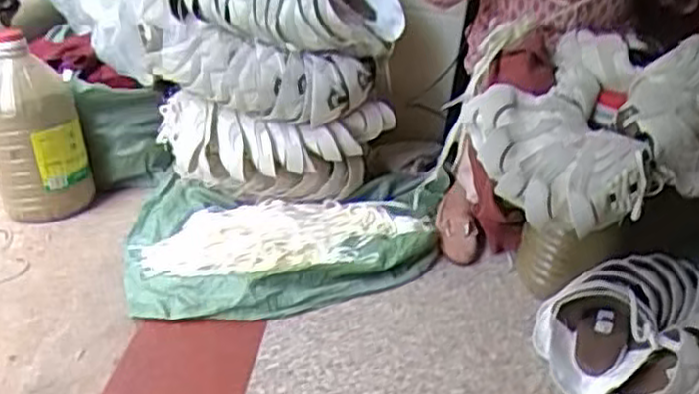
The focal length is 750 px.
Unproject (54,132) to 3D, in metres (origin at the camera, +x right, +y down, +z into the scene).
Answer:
(-0.648, -0.141, 1.673)

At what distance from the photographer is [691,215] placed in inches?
64.82

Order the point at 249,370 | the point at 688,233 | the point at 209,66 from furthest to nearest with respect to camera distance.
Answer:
the point at 688,233 > the point at 209,66 > the point at 249,370

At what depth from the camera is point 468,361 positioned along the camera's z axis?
1306 millimetres

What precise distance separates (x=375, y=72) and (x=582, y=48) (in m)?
0.414

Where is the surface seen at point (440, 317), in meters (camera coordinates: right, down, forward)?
(0.169, 0.224, 1.399)

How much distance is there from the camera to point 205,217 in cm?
161.8

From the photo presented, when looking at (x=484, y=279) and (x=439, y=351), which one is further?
(x=484, y=279)

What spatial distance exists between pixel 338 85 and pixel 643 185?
1.899 ft

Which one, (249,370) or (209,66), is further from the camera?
(209,66)

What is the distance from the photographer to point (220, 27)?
1.449 metres

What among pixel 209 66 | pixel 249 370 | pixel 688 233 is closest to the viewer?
pixel 249 370

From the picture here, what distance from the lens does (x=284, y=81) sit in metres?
1.397

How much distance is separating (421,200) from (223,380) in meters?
0.610

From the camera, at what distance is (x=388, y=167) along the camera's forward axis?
1.781 m

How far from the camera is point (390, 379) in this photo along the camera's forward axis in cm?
124.3

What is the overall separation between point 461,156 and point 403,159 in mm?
230

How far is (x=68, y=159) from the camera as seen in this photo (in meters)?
1.733

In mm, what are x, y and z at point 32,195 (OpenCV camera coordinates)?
(-785, -3, 1889)

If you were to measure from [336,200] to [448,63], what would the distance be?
39.3 cm

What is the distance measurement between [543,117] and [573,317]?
1.133 feet

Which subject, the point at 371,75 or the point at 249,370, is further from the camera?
the point at 371,75

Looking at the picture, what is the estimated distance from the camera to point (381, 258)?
147.8cm
